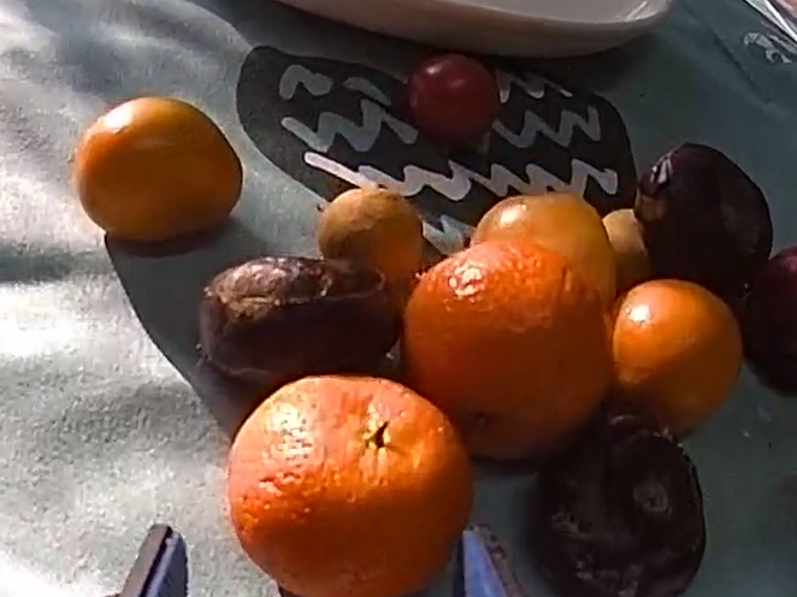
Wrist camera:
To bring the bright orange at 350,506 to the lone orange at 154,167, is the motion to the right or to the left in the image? left
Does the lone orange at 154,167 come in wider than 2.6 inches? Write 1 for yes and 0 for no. 0
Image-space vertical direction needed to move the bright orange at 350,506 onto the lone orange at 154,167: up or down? up
